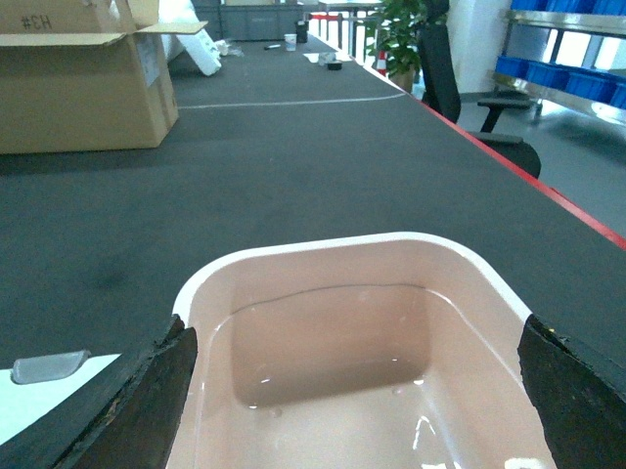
Is point 573,365 in excess of 6 centimetres from the lens? True or false?
true

Is point 331,398 in excess of 80 centimetres from the lens? True or false?
false

Is point 297,255 in excess of 40 centimetres from the lens? True or false?
false

